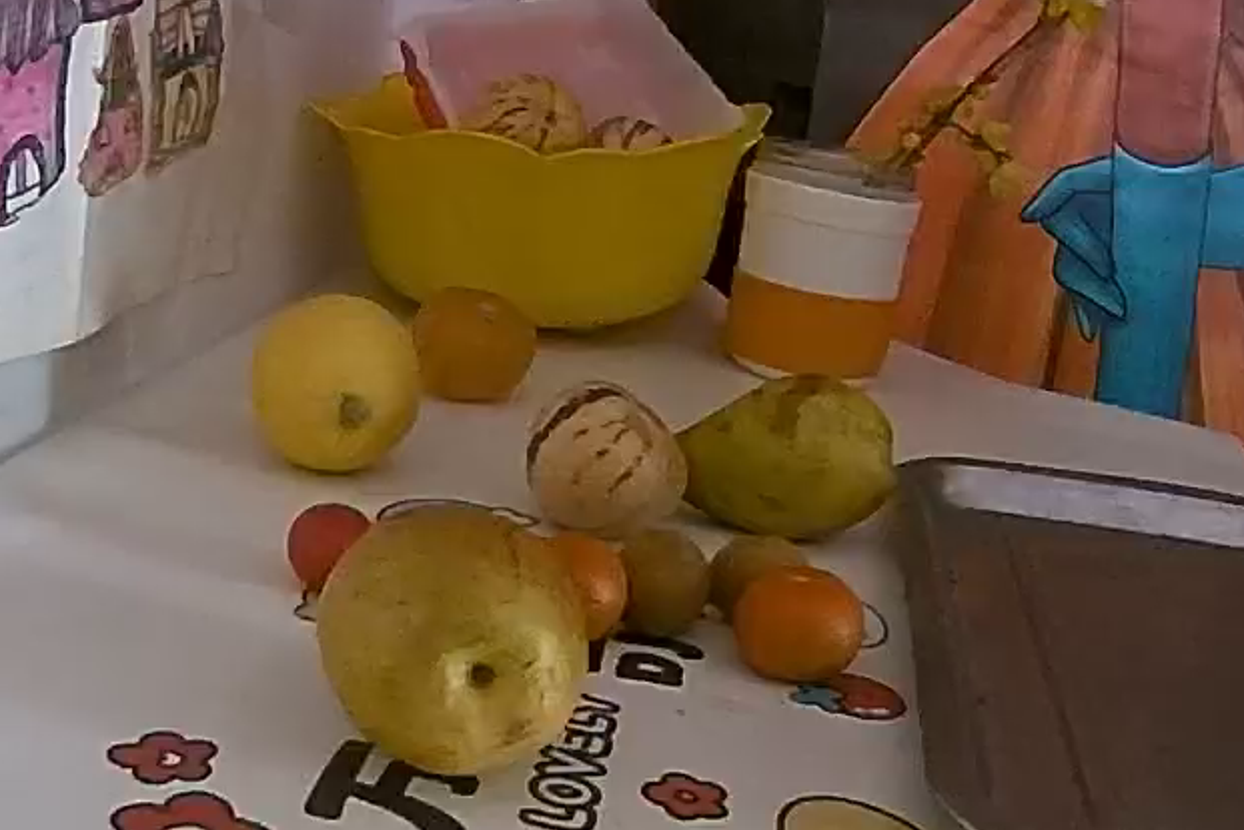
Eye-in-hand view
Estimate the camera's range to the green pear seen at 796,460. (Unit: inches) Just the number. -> 17.5
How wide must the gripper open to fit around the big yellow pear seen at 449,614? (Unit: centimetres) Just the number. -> 5.1
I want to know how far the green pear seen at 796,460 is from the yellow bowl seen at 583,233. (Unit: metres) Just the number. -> 0.221
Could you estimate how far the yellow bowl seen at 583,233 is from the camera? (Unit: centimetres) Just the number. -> 62.4
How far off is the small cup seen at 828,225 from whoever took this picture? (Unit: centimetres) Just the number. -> 62.8
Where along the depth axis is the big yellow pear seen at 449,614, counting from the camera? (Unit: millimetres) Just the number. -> 278
